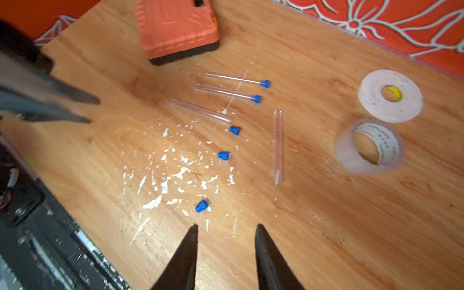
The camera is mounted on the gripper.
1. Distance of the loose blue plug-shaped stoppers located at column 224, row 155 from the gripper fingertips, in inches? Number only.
9.3
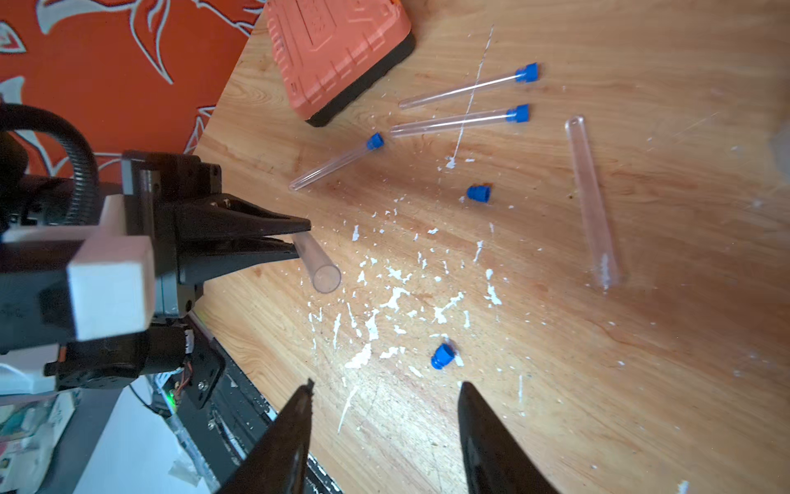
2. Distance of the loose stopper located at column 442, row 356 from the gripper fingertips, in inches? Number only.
7.1
